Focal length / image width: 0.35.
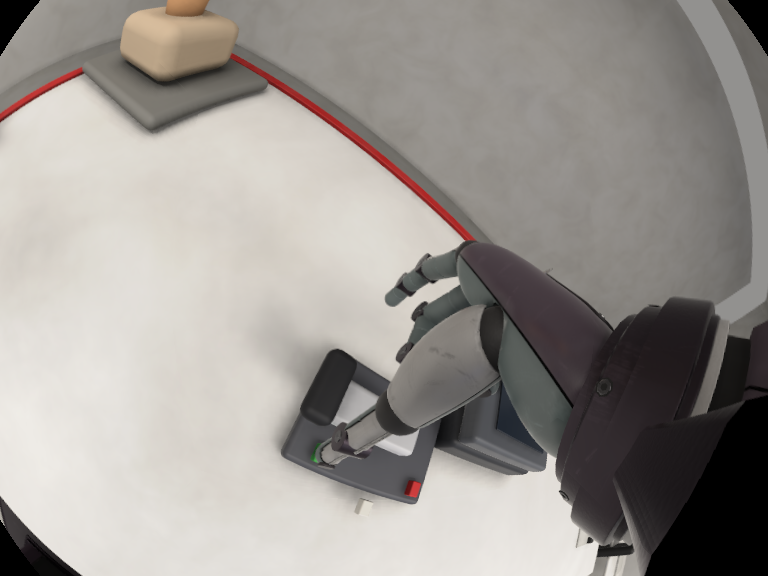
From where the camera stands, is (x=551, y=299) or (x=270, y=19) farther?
(x=270, y=19)

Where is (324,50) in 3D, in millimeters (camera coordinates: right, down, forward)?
(-568, -2267, 1833)

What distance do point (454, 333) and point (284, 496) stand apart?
12.11 inches

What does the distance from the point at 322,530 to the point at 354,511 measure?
5.3cm

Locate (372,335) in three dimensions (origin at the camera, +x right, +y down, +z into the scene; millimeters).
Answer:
(-18, 74, 414)

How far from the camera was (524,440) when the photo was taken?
365 mm

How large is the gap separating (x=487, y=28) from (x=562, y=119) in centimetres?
100.3

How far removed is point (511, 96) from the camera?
5.610 ft

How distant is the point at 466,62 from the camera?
5.346 ft

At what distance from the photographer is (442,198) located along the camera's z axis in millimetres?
2532

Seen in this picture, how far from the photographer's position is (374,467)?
0.957ft

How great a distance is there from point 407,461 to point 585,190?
2.812 meters

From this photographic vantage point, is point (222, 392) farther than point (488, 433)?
No

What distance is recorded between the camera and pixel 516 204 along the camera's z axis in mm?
2406

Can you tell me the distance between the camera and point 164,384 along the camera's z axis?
0.706 feet

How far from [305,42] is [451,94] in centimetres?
153.6

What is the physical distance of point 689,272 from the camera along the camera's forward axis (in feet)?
6.026

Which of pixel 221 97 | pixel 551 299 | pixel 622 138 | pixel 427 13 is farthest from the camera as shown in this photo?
pixel 622 138

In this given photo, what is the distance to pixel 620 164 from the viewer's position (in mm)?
1651

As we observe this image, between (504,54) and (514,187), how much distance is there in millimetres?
1278

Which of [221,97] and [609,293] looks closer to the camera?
[221,97]

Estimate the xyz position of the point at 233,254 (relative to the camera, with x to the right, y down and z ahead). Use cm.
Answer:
(-20.8, -4.6, 33.2)

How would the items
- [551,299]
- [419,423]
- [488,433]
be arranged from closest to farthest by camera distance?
[551,299] → [419,423] → [488,433]
